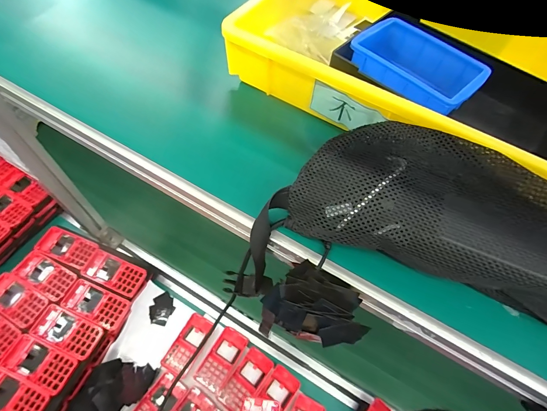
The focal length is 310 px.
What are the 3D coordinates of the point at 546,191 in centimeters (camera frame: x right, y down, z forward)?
(22.4, -1.2, 25.8)

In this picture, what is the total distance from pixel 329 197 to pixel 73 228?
831mm

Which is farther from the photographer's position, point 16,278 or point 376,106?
point 16,278

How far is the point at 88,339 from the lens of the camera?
2.019ft

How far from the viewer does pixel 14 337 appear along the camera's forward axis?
0.603 meters

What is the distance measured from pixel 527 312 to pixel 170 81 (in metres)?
0.945

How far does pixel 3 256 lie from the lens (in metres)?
0.764

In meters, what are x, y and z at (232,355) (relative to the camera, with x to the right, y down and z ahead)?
(-0.089, 0.327, 0.686)

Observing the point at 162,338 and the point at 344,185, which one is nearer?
the point at 344,185

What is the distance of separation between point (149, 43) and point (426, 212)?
0.841 meters

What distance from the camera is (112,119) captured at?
2.871 ft

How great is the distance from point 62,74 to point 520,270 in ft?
3.018

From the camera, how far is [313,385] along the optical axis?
692 millimetres

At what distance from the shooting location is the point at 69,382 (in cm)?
58.6

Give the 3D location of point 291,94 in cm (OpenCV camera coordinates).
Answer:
(2.3, -13.8, 39.1)

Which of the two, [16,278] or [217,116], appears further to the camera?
[217,116]

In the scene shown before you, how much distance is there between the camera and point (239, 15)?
14.73 inches

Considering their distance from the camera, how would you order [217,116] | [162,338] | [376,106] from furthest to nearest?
[217,116]
[162,338]
[376,106]

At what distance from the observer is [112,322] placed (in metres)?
0.638

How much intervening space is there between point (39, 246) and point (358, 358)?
0.779m

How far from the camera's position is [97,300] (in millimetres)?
654

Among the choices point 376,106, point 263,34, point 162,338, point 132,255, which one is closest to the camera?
point 376,106

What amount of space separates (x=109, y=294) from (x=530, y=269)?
701 millimetres
